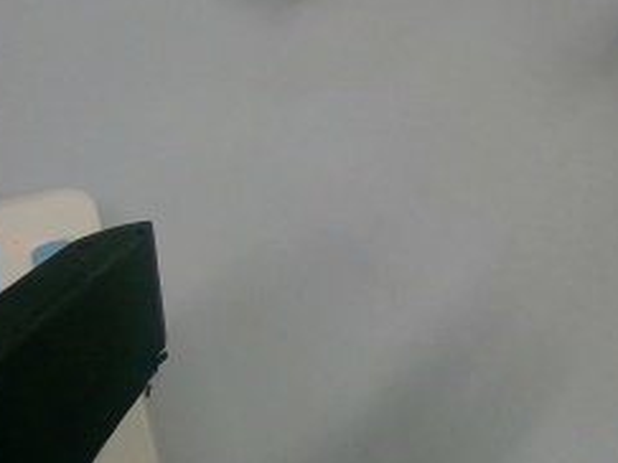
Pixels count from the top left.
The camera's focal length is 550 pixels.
Operator: Which one is less deep in the scene, point (250, 370) or point (611, 87)? Reply in plain English.
Robot: When point (250, 370) and point (611, 87) are compared by distance to the camera, the closer is point (250, 370).
Operator: What's nearer the camera in this picture, point (499, 329) or point (120, 77)? Reply in plain English.
Robot: Comparing point (499, 329) and point (120, 77), the smaller distance from the camera belongs to point (499, 329).
Operator: checking depth order, point (156, 47) or point (586, 342) nearer the camera? Reply in plain English.
Robot: Of point (156, 47) and point (586, 342), nearest the camera position is point (586, 342).
Operator: In this photo, does point (570, 258) lie less than 0.5 metres from the point the shot was taken from?
Robot: yes
Operator: Judging from the image, how far is point (611, 87) from point (156, 47)? Give it in m. Roughly is fine. Reply in plain English.
Robot: distance from point (611, 87) to point (156, 47) is roughly 0.26 metres
